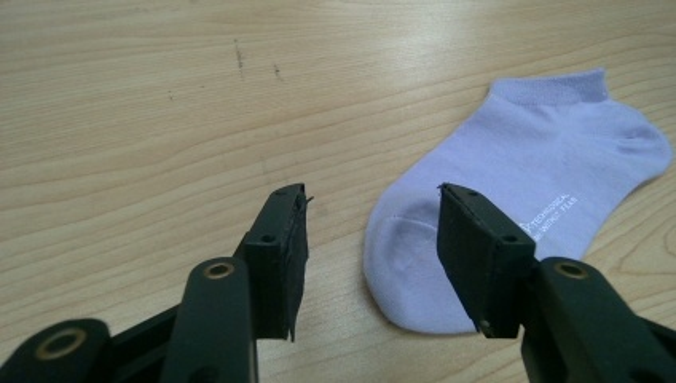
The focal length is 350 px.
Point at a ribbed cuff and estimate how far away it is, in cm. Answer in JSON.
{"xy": [577, 86], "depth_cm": 19.5}
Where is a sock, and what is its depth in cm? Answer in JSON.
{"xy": [555, 149], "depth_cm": 18.0}
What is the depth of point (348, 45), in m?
0.228
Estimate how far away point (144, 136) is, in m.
0.183
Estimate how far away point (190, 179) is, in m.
0.170
